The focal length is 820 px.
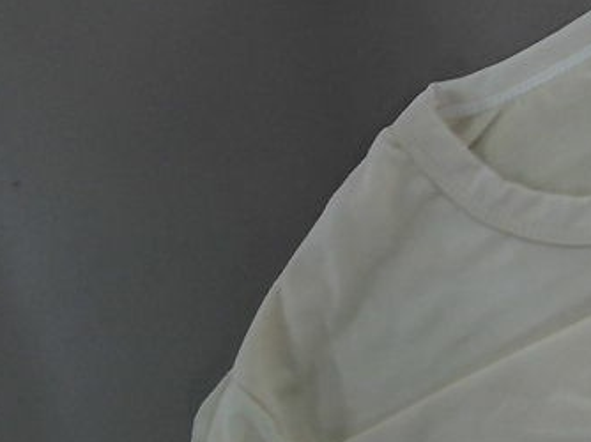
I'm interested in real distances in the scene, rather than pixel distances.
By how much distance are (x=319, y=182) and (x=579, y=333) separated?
120 mm

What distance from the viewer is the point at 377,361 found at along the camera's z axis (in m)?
0.321

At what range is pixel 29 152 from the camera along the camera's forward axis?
41.3cm

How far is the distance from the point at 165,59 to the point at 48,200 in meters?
0.092

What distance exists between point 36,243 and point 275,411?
0.157 metres

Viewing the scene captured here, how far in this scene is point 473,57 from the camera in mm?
321

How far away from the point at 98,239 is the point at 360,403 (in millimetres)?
150

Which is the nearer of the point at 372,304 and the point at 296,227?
the point at 372,304

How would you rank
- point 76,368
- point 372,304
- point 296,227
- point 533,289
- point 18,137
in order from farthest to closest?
point 18,137, point 76,368, point 296,227, point 372,304, point 533,289

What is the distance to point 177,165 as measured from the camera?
375 mm

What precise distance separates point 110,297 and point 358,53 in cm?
16.0

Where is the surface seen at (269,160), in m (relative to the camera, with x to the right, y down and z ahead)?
(-0.011, -0.027, 0.355)

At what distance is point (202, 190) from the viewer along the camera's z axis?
1.206 ft

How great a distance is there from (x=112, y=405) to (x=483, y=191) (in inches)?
7.59

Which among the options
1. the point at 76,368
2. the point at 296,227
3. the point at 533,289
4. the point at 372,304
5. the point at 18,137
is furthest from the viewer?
the point at 18,137

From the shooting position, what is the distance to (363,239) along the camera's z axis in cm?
32.3

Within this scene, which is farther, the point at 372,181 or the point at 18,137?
the point at 18,137

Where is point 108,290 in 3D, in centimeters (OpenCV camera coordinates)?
(-8.7, 3.2, 38.3)

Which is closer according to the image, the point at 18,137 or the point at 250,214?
the point at 250,214

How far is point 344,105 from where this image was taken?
34.2 cm

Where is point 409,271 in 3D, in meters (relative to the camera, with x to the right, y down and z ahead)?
(0.044, 0.020, 0.319)

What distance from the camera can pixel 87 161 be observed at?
1.301 feet

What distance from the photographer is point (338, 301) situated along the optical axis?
327 mm
